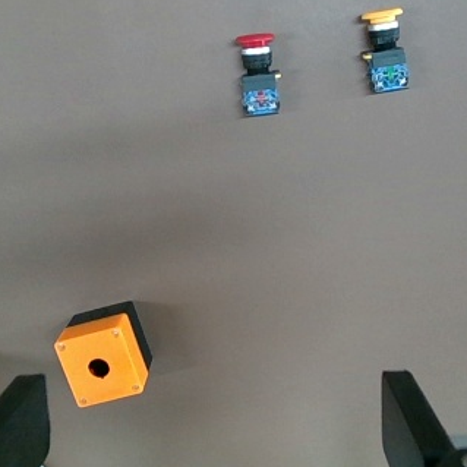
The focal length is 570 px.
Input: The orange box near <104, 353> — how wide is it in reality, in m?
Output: 0.091 m.
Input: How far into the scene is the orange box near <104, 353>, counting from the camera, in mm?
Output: 573 mm.
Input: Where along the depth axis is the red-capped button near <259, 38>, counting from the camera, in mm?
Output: 536 mm.
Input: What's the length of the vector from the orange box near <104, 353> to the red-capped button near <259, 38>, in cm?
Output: 34.9 cm.
